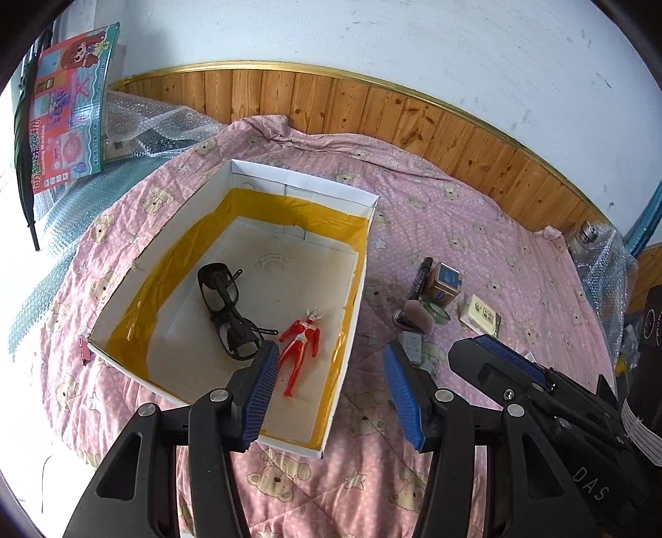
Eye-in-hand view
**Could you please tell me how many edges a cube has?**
12 edges

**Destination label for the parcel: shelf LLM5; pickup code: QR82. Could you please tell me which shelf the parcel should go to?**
Shelf LLM5

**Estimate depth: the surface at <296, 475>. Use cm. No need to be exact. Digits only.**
21

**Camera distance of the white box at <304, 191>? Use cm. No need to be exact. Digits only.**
34

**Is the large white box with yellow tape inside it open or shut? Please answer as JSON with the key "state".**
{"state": "open"}

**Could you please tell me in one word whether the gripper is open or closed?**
Open

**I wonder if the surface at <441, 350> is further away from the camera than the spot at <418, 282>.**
No

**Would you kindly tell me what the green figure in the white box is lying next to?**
The figure in the white box is red, not green, and it is lying next to a pair of black glasses.

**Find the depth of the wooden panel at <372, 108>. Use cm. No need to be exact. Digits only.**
51

